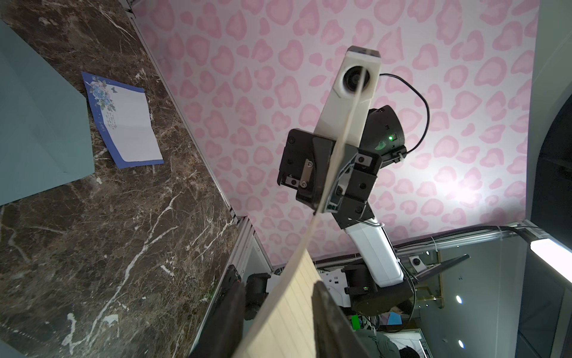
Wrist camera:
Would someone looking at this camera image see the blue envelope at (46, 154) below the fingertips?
No.

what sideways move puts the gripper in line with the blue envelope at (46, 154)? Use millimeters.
330 mm left, approximately.

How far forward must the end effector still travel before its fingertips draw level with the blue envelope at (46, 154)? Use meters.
The blue envelope at (46, 154) is 0.205 m ahead.

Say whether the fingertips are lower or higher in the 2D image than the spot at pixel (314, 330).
The fingertips are higher in the 2D image.

